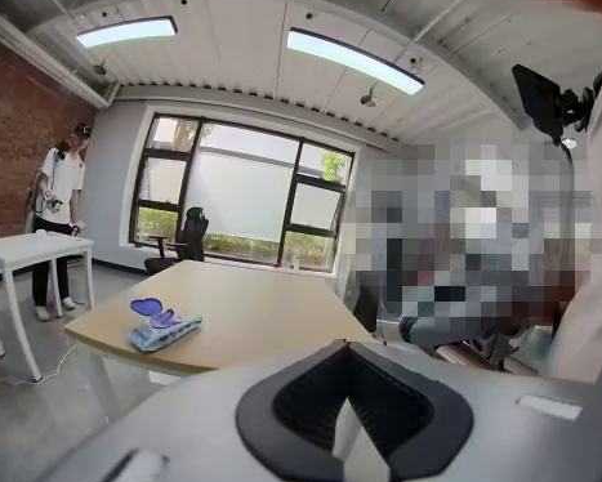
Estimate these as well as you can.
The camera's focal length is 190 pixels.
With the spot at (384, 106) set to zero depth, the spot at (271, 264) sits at four feet.
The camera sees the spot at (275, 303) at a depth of three feet.
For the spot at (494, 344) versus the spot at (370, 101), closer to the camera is the spot at (494, 344).
